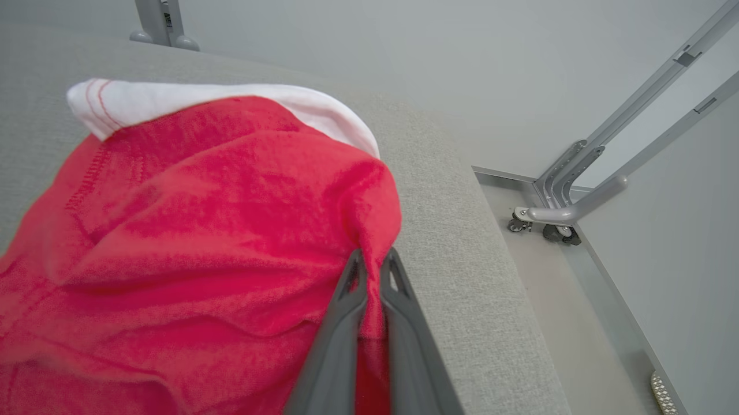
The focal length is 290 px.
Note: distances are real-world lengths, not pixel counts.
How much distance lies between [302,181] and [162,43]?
62.1cm

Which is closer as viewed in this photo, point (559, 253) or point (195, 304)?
point (195, 304)

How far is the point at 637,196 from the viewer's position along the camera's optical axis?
0.601 metres

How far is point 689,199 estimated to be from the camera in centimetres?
51.2

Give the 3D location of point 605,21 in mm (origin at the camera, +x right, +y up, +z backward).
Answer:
(449, 398, -512)

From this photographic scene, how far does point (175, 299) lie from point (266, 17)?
0.567 m

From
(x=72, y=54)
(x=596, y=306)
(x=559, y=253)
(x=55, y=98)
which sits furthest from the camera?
(x=559, y=253)

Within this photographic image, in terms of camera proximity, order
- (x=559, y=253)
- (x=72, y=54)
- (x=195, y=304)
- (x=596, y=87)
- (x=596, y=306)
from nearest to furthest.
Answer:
1. (x=195, y=304)
2. (x=72, y=54)
3. (x=596, y=87)
4. (x=596, y=306)
5. (x=559, y=253)

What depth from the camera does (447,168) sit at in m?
0.290

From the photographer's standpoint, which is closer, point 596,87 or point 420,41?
point 420,41

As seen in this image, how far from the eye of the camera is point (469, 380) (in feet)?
0.545

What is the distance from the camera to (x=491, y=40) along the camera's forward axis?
1.775ft

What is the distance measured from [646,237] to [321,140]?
29.91 inches

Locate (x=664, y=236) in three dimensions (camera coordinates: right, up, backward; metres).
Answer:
(0.590, -0.008, -0.544)

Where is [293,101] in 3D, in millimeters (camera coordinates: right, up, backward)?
(-31, 53, -117)

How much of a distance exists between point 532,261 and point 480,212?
1.886ft

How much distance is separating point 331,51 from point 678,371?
2.829 ft

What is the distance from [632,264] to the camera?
59.3cm

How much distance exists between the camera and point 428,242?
0.219 meters

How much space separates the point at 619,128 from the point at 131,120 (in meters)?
0.916

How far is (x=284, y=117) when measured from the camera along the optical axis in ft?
0.363

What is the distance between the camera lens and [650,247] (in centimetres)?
56.5

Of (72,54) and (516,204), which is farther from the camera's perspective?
(516,204)
